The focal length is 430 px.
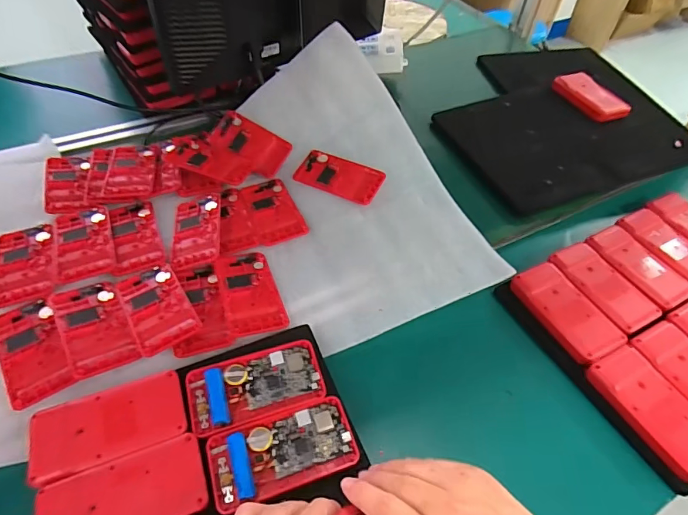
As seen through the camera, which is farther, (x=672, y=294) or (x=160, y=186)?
(x=160, y=186)

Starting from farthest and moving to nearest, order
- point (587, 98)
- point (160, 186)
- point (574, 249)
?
point (587, 98), point (160, 186), point (574, 249)

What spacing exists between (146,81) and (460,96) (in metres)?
0.53

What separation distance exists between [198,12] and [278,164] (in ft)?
0.68

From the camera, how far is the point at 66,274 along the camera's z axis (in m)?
0.48

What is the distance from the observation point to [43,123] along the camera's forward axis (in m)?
1.08

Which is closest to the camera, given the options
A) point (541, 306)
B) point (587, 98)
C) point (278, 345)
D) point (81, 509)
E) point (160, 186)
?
point (81, 509)

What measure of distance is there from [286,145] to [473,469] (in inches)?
19.25

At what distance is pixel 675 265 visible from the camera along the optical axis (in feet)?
1.71

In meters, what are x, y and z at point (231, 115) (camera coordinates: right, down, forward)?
(-0.169, -0.215, 0.649)

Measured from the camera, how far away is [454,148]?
2.216 ft

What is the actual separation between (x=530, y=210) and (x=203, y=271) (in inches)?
16.19

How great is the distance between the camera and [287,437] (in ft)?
1.24

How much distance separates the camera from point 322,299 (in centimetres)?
48.5

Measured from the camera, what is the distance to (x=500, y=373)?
1.474 feet

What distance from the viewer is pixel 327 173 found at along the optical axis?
597 millimetres

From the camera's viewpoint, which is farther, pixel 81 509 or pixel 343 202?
pixel 343 202

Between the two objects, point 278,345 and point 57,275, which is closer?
point 278,345

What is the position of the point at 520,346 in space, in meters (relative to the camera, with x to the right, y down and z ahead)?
(0.190, 0.096, 0.465)

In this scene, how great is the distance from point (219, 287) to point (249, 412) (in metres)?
0.15

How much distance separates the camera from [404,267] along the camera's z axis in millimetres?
506

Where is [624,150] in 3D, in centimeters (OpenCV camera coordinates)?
(41.3, -15.8, 63.4)

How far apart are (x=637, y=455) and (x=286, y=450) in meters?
0.33
